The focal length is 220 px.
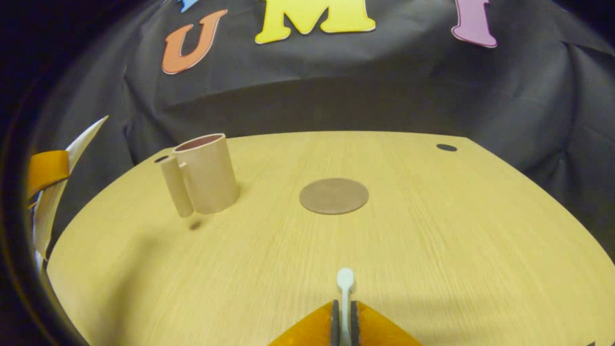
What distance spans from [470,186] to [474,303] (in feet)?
0.74

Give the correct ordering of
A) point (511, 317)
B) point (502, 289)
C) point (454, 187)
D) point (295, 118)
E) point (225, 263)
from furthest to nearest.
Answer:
point (295, 118) > point (454, 187) > point (225, 263) > point (502, 289) > point (511, 317)

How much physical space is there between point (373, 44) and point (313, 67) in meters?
0.18

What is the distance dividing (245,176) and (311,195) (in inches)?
6.02

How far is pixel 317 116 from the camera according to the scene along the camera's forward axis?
617 mm

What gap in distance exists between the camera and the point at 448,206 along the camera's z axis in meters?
0.22

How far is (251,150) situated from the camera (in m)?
0.53

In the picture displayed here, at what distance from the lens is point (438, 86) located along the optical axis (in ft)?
1.56

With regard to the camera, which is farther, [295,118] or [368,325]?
[295,118]

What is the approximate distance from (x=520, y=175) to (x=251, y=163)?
56.1 cm

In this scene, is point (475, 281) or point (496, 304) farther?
point (475, 281)

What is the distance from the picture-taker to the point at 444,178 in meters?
0.30

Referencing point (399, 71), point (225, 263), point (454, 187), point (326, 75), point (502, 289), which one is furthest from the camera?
point (326, 75)

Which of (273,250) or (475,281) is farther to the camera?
(273,250)

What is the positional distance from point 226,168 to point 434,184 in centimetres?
29.2

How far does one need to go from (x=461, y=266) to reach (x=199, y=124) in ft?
2.77

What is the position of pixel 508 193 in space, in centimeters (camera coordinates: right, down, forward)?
(31.0, 2.0, 23.1)

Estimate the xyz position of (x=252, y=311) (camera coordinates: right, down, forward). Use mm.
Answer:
(-49, 115, 131)

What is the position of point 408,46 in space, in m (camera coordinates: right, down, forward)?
(0.238, -0.403, 0.444)

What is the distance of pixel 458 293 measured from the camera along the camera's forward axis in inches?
4.45

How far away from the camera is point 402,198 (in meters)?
0.25

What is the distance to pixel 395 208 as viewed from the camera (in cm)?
23.6

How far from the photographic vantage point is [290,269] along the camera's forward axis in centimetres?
17.1
